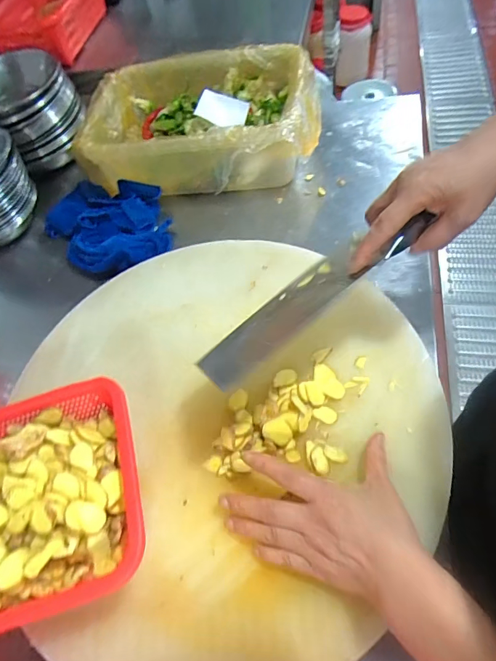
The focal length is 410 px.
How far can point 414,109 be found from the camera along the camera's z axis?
0.81 metres

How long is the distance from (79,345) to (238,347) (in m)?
0.22

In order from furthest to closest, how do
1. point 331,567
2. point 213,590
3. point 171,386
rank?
point 171,386
point 213,590
point 331,567

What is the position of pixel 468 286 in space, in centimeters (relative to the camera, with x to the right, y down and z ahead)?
(28.4, -5.6, 52.3)

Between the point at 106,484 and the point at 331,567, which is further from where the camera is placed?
the point at 106,484

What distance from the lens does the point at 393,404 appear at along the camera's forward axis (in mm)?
396

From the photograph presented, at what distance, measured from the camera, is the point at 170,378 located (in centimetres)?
45.6

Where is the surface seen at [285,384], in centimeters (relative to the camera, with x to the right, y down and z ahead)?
(3.8, 5.5, 41.8)

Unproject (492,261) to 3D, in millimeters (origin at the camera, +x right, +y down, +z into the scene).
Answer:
(309, -87, 513)

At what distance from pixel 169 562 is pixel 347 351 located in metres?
0.26

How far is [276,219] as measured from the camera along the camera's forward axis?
619 millimetres

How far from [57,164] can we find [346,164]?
515 millimetres

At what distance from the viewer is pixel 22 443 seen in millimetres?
348

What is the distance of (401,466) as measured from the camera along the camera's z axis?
1.201 ft

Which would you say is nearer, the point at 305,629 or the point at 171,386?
the point at 305,629

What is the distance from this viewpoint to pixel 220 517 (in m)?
0.37

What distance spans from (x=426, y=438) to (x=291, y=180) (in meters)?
0.45

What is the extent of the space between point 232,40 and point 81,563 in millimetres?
1577

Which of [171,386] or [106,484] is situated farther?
[171,386]

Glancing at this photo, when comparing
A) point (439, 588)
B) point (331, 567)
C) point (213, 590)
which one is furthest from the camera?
point (213, 590)

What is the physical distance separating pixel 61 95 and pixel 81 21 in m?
0.33

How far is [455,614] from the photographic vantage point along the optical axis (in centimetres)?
26.4

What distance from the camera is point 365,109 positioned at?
29.80 inches
